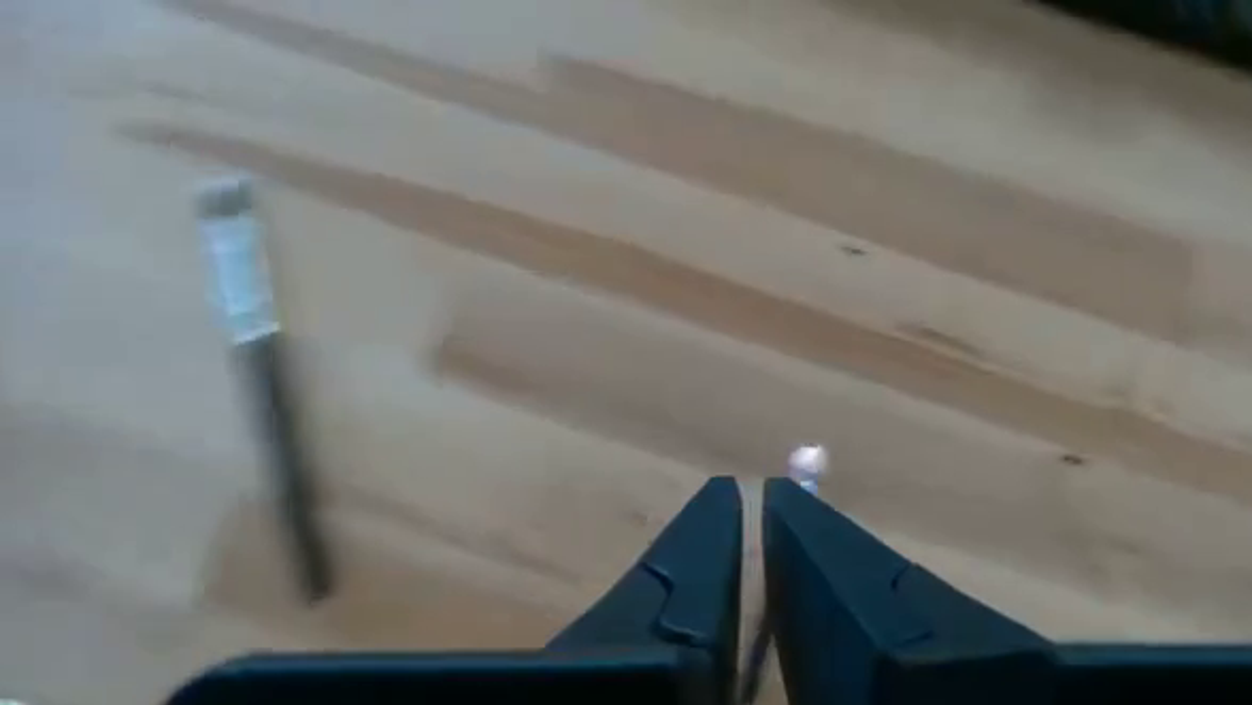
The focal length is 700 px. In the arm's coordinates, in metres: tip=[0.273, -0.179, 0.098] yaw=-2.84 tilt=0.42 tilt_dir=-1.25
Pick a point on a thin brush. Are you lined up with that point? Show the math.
Thin brush: at (803, 463)
Spot straight below the gripper: (732, 464)
Error right in the picture ≈ 0.023 m
Error up in the picture ≈ 0.000 m
Picture right, in the arm's axes = (cos(yaw), sin(yaw)) = (cos(-2.84), sin(-2.84)) = (-0.955, -0.297)
Picture up, in the arm's axes = (-sin(yaw), cos(yaw)) = (0.297, -0.955)
Move = error right × picture right + error up × picture up = 0.023 × (-0.955, -0.297) + 0.000 × (0.297, -0.955) = (-0.022, -0.007) m
New position = tip + move = (0.273, -0.179) + (-0.022, -0.007) = (0.251, -0.186) m
Distance to move = √((-0.022)² + (-0.007)²) = 0.023 m
Lined up (within 0.02 m)? 0.023 ≥ 0.02, so no
